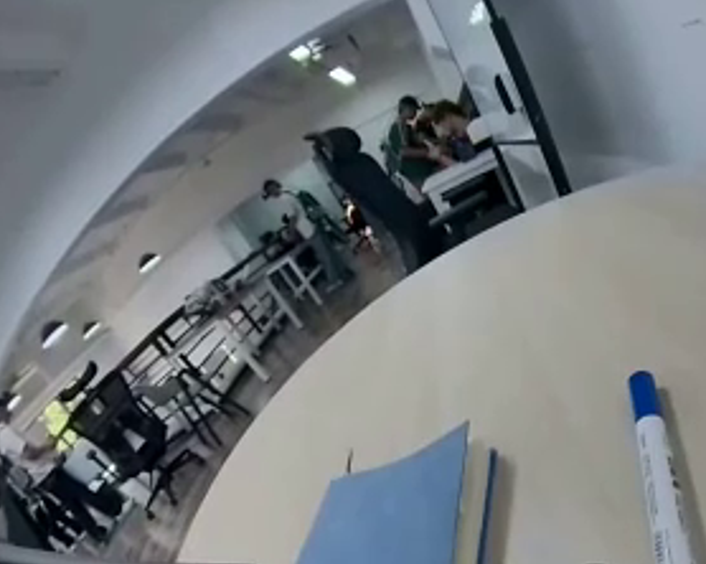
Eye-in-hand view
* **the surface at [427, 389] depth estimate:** 0.3 m
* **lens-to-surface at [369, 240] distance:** 5.5 m
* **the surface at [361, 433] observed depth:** 0.4 m
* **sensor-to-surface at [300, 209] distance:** 5.5 m
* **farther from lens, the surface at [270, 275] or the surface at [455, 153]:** The surface at [270, 275]
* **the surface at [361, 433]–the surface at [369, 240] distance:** 5.2 m
